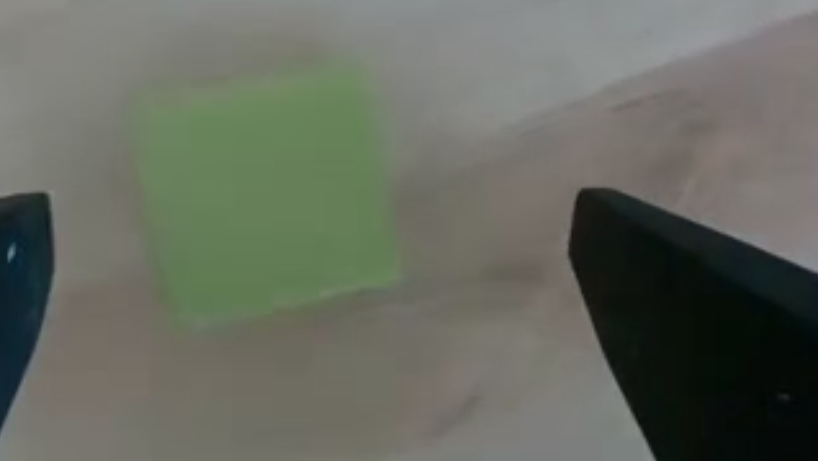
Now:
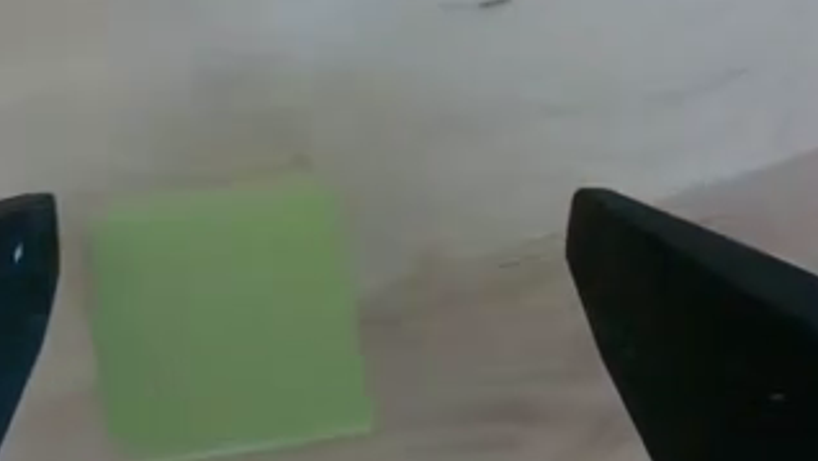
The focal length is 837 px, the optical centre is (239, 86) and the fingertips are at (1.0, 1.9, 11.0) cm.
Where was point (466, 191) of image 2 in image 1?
[475, 72]
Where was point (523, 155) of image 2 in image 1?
[525, 37]
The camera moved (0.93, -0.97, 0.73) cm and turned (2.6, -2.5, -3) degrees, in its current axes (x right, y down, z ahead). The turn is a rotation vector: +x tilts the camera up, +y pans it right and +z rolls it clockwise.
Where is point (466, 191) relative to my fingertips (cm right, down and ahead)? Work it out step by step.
Match in image 1: (475, 72)
Lens distortion: small
Corrected for the turn = (475, 72) rotated by (-2.6, 2.5, 3) degrees = (515, 124)
Shift in y = 124 − 191 = -67 px
Pixels from centre = 124 − 86 = 38 px
Depth = (focal length × move down − pixels from centre × move ahead) ÷ shift = (837 × (-0.97) − 38 × 0.73) ÷ (-67) = (-811.89 − 27.74) ÷ (-67) = -839.63 ÷ (-67) = 12.5 cm
Right of the camera = (x − centre x) × depth ÷ focal length = (466 − 239) × 12.5 ÷ 837 = 3.4 cm
Down from the camera = (y − centre y) × depth ÷ focal length = (191 − 86) × 12.5 ÷ 837 = 1.6 cm
Offset = (right, down, depth) − fingertips = (3.4, 1.6, 12.5) − (1.0, 1.9, 11.0) = (2.4, -0.3, 1.5) cm
Would closing now pinch that exact spot? no
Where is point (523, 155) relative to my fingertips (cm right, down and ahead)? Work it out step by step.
Match in image 1: (525, 37)
Lens distortion: small
Corrected for the turn = (525, 37) rotated by (-2.6, 2.5, 3) degrees = (567, 91)
Shift in y = 91 − 155 = -64 px
Pixels from centre = 91 − 86 = 5 px
Depth = (focal length × move down − pixels from centre × move ahead) ÷ shift = (837 × (-0.97) − 5 × 0.73) ÷ (-64) = (-811.89 − 3.65) ÷ (-64) = -815.54 ÷ (-64) = 12.7 cm
Right of the camera = (x − centre x) × depth ÷ focal length = (523 − 239) × 12.7 ÷ 837 = 4.3 cm
Down from the camera = (y − centre y) × depth ÷ focal length = (155 − 86) × 12.7 ÷ 837 = 1.0 cm
Offset = (right, down, depth) − fingertips = (4.3, 1.0, 12.7) − (1.0, 1.9, 11.0) = (3.3, -0.9, 1.7) cm
Would closing now pinch that exact spot? no
